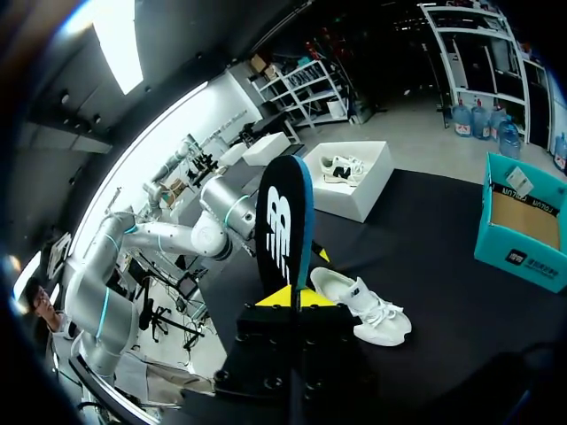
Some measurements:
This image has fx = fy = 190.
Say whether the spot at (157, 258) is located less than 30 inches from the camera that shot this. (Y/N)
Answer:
N
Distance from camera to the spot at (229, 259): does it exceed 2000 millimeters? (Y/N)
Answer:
N
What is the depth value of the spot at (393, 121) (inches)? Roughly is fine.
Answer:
96 inches
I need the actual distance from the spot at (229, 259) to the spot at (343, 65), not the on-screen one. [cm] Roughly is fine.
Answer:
358 centimeters
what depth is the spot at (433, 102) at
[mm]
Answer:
2267 millimeters
